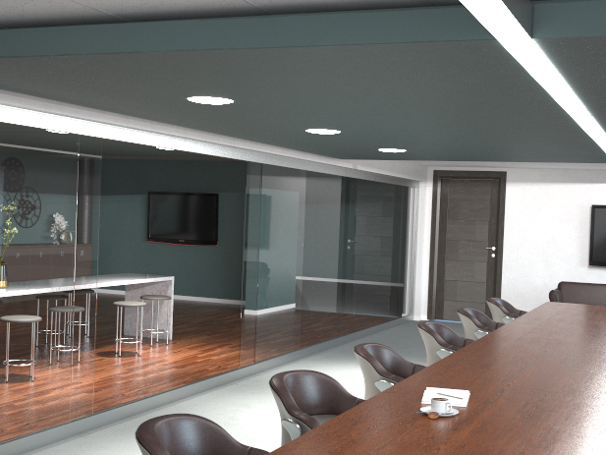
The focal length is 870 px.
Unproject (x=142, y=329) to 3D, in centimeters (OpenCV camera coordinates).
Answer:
(-179, 114, 978)

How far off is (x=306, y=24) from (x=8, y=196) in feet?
8.22

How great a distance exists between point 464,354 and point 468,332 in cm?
183

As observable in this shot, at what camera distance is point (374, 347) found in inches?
184

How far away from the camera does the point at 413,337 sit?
1053cm

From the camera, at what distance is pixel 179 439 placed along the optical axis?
2.86m

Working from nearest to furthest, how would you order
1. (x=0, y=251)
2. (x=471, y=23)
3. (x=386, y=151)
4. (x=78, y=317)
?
(x=471, y=23), (x=0, y=251), (x=78, y=317), (x=386, y=151)

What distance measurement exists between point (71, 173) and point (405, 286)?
7216mm

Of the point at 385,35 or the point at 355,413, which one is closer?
the point at 385,35

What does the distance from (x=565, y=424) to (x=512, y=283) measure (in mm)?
8918

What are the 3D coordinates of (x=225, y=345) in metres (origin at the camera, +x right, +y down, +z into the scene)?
(-0.83, 1.27, 9.39)

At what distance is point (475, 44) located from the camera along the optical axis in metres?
2.91

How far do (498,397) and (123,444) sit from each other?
2.62 meters

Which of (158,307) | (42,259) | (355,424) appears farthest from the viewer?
(158,307)

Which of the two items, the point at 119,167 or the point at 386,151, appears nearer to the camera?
the point at 386,151

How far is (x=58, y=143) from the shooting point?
17.3ft

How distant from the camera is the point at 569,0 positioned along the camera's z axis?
8.95ft

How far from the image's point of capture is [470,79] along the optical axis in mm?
3619

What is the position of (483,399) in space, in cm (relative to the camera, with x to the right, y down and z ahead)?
(75, 71, 357)

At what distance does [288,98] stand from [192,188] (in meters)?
9.56

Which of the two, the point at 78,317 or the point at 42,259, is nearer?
the point at 42,259

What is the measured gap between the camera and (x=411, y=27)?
294cm

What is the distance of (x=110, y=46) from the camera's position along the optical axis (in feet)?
11.2
